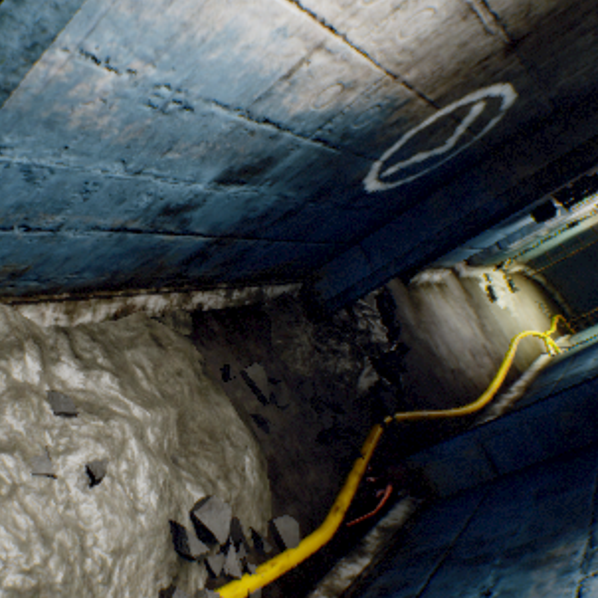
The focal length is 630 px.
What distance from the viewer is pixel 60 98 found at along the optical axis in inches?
55.2

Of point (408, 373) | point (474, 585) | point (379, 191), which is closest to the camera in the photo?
point (474, 585)

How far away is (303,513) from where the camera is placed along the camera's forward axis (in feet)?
11.1

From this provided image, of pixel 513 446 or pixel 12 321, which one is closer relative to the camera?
pixel 12 321

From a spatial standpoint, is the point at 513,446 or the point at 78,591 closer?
the point at 78,591

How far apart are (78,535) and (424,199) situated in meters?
3.03

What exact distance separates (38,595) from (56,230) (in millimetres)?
1145

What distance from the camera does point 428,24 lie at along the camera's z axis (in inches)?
82.6

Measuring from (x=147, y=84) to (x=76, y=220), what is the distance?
0.62m

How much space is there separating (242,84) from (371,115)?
0.84 m

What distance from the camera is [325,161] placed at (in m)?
2.71

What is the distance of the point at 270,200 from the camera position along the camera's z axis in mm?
2786

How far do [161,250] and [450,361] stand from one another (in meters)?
4.96

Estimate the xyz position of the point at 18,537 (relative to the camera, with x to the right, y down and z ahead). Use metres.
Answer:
(-0.87, 0.74, 1.81)

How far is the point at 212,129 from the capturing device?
1937 mm

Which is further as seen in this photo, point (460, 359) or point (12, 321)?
point (460, 359)

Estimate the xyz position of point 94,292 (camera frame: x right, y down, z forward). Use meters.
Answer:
(-0.90, -0.03, 2.65)

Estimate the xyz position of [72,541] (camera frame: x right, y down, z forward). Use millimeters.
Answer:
(-772, 829, 2020)

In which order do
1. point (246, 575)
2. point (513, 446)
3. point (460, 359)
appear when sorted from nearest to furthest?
1. point (246, 575)
2. point (513, 446)
3. point (460, 359)

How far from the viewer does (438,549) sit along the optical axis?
3159 millimetres

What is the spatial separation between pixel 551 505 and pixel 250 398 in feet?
4.93

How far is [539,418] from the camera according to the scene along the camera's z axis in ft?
13.2

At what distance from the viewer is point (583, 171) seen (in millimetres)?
6566
